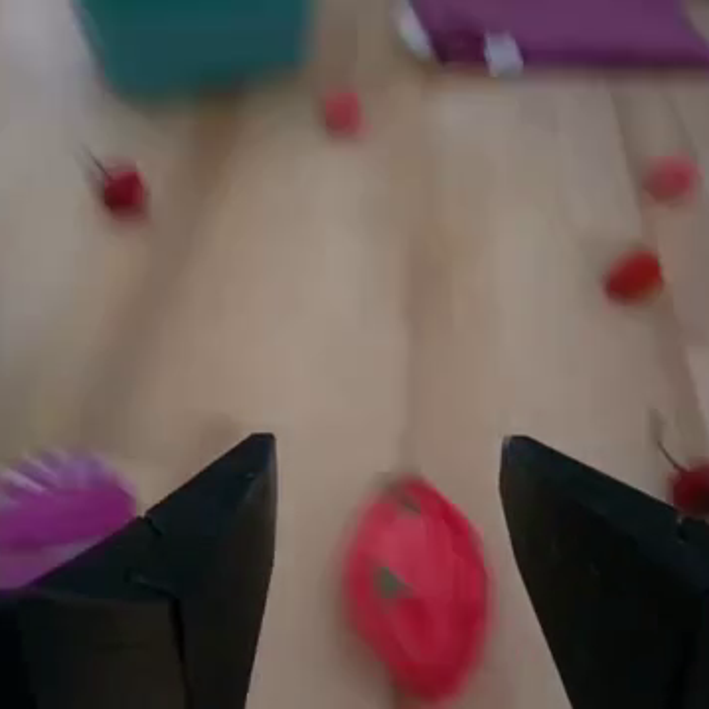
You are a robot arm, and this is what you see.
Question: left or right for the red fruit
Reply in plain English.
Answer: Right, no doubt.

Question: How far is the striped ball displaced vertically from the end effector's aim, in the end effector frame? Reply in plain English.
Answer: It's 57 mm down.

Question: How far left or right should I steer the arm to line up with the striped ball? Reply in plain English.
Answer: Around 96 mm to the left.

